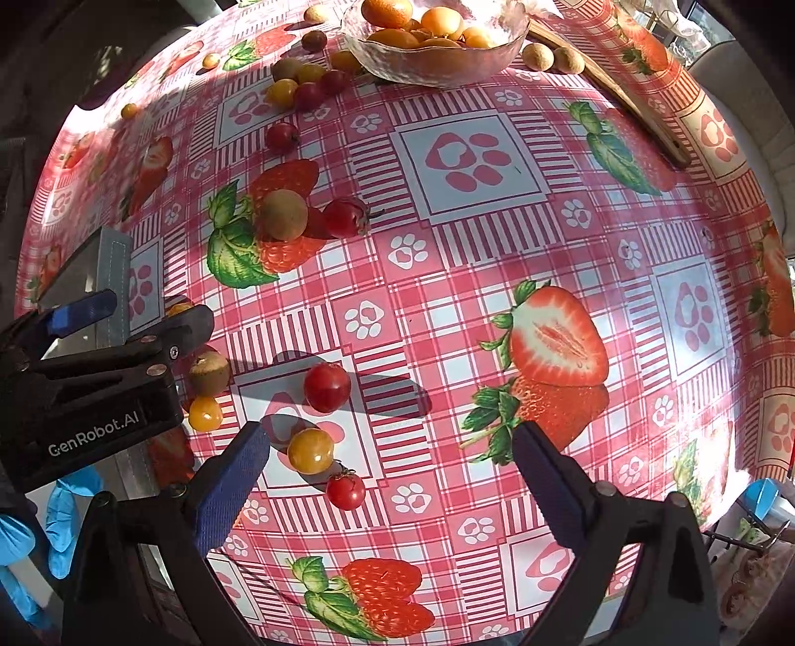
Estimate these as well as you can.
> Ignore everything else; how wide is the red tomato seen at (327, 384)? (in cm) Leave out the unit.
2
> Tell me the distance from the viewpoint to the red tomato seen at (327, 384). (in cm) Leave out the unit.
14
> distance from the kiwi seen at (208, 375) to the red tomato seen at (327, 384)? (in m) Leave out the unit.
0.07
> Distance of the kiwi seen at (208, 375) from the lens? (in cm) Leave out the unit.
15
